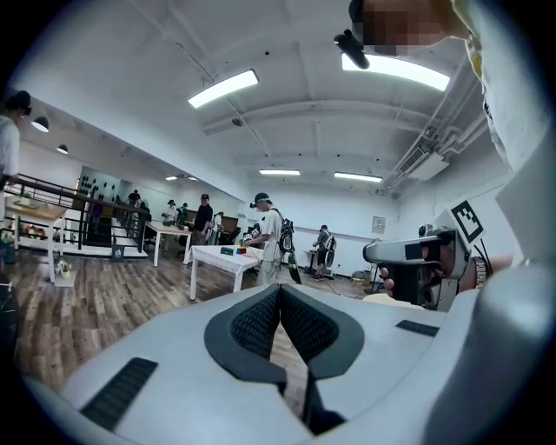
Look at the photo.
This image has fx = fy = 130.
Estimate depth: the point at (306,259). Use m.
5.54 meters
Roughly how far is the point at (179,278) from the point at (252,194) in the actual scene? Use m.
5.16 meters
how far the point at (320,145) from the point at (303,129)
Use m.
0.75 meters
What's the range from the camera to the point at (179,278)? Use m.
2.19 meters
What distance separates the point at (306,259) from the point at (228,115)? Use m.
5.90 meters
